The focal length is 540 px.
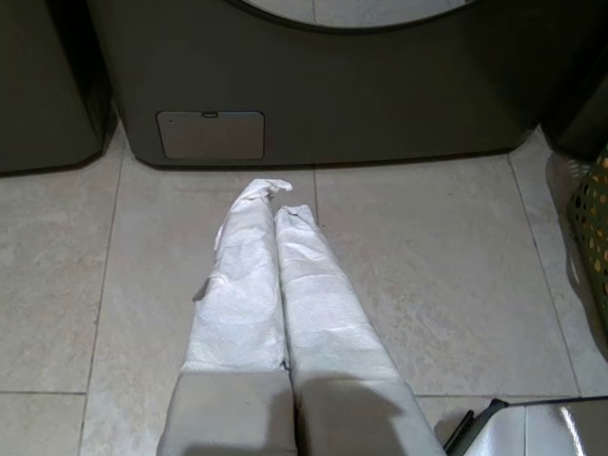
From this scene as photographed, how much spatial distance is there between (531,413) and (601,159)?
46.9 centimetres

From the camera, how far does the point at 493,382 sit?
78.9 cm

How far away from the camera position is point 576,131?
3.174ft

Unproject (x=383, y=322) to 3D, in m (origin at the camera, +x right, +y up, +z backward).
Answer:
(0.111, -0.139, -0.821)

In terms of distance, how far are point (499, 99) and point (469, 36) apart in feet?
0.498

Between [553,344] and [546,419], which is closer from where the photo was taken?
[546,419]

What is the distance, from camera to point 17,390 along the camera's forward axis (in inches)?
28.19

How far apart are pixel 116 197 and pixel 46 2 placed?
341 millimetres

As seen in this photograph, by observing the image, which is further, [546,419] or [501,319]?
[501,319]

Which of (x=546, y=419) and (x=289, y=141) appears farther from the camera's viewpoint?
(x=289, y=141)

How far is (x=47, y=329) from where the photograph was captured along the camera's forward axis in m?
0.767

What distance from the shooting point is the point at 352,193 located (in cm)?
93.9

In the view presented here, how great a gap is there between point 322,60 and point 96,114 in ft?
1.276

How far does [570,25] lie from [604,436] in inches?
20.36

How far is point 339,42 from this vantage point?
28.31 inches

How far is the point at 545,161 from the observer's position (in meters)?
1.003

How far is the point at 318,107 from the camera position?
0.823 metres

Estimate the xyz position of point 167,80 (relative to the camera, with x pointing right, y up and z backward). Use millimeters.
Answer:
(-191, 205, -740)

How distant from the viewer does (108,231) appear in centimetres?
86.1

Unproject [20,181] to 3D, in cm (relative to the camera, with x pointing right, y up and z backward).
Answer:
(-49.9, 8.3, -89.6)

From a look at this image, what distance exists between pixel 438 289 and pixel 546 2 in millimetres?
403
